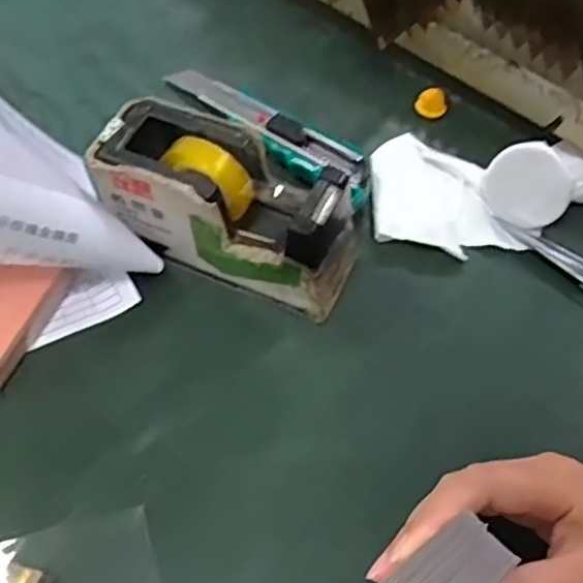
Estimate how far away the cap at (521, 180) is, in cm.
45.4
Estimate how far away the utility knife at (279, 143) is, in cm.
47.5
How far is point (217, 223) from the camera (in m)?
0.385
